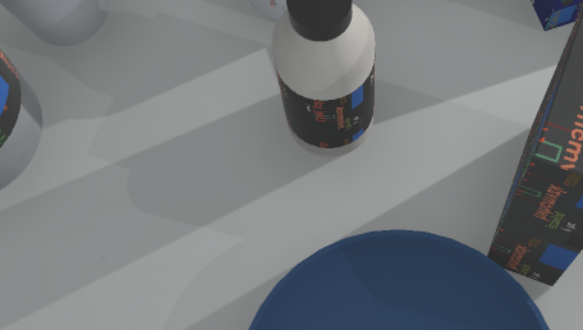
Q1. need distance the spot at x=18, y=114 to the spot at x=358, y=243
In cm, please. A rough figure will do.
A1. 20 centimetres.

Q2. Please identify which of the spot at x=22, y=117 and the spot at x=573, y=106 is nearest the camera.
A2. The spot at x=573, y=106.

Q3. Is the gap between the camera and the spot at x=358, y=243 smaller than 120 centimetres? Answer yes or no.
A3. Yes.

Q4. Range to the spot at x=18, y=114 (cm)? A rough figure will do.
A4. 57 centimetres.

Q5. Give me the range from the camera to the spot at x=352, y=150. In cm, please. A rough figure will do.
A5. 59 centimetres.

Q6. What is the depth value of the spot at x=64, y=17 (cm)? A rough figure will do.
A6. 59 centimetres.

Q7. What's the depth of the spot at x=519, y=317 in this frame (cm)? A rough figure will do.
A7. 53 centimetres.

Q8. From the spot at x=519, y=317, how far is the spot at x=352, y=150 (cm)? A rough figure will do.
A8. 14 centimetres.

